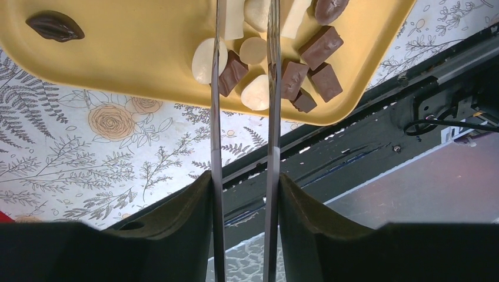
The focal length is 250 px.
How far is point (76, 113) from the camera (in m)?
0.225
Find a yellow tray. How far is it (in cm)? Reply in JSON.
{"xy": [130, 59], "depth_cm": 20.6}
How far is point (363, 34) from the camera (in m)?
0.238
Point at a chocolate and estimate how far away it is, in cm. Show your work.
Position in the image: (325, 42)
Endpoints: (305, 61), (336, 32)
Span in the image = sqrt((336 - 305)**2 + (61 - 32)**2) = 42 px
Real span ~ 3.5 cm
Distance = focal length * real span / span in the image = 250 * 3.5 / 42 = 20.8 cm
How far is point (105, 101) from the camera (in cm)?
22.5
